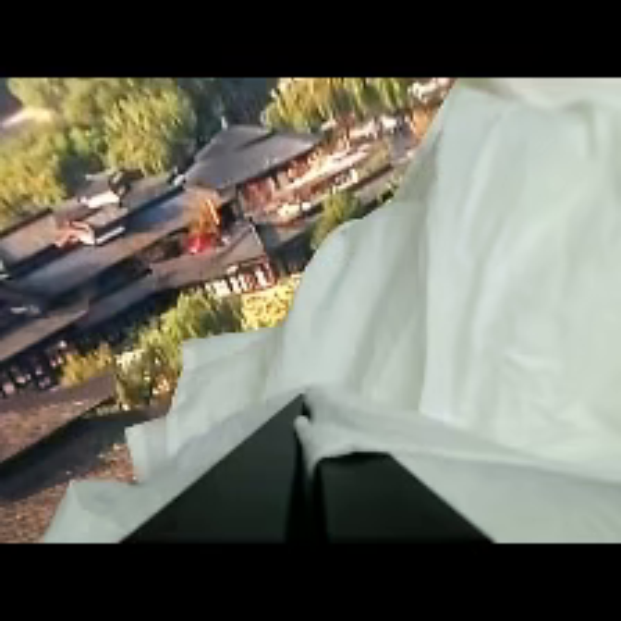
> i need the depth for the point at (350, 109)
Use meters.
about 0.308 m
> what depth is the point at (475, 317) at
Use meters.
about 0.264 m
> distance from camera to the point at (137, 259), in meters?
about 0.312 m
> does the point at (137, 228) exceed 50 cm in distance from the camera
no
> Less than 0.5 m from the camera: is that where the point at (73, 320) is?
yes
